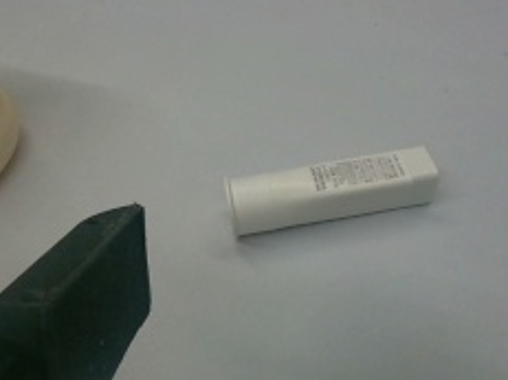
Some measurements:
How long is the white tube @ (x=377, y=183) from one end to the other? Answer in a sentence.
At full length, the white tube @ (x=377, y=183) measures close to 8.4 cm.
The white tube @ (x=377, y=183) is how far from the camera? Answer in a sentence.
Seen from the camera, the white tube @ (x=377, y=183) lies at a depth of 19.3 cm.
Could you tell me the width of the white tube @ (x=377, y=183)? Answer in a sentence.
To fit around the white tube @ (x=377, y=183), the fingers should spread 2.3 cm.
